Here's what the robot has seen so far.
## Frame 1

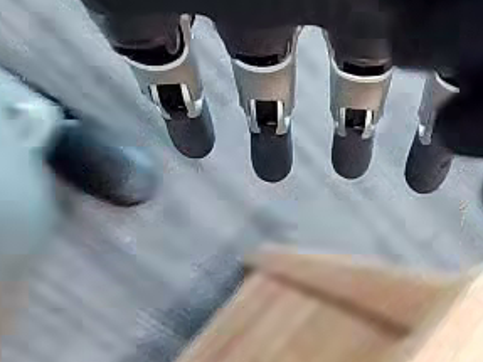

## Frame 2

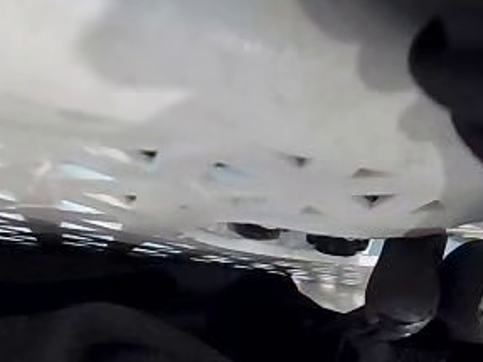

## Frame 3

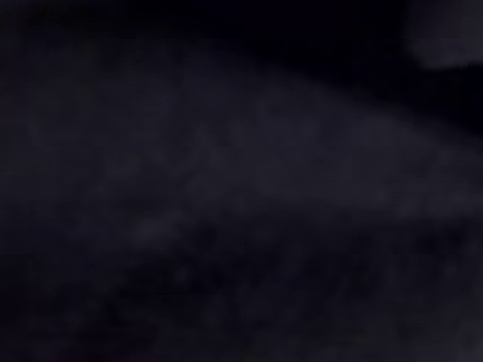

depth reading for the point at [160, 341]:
9 centimetres.
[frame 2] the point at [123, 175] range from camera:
9 centimetres.
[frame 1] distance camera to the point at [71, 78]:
58 centimetres.
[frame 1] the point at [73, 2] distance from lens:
58 centimetres.
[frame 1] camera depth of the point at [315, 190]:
60 centimetres.
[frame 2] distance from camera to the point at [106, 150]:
8 centimetres.
